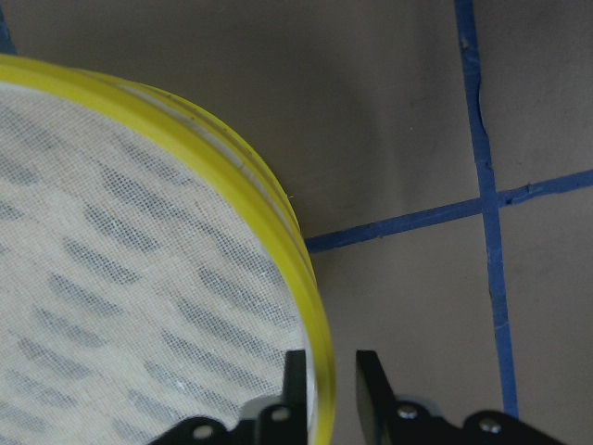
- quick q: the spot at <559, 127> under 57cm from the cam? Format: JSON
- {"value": true}
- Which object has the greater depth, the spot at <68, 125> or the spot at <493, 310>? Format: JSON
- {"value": "spot at <493, 310>"}
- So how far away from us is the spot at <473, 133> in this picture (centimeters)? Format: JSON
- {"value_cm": 25.0}
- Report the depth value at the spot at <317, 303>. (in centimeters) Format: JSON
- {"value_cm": 13.8}
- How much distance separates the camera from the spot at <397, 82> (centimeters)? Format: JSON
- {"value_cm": 24.0}
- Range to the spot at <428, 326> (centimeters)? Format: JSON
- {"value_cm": 27.8}
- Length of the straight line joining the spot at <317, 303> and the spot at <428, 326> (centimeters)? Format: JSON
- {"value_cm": 16.5}
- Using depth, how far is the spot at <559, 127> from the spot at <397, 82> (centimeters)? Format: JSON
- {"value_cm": 10.1}
